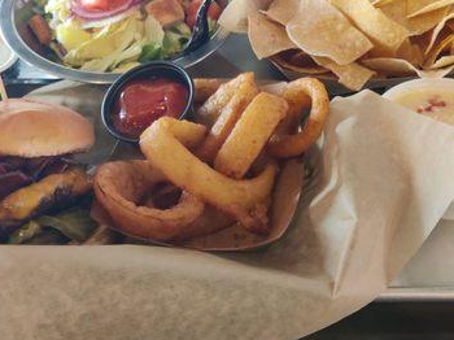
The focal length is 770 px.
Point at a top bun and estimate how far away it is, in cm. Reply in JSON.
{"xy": [8, 131], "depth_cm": 46.8}
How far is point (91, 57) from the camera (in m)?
0.612
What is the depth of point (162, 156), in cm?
43.4
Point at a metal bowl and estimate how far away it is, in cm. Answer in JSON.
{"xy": [23, 13], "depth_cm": 65.0}
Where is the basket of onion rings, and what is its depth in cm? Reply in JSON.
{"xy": [217, 166], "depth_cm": 45.0}
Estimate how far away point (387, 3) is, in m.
0.565
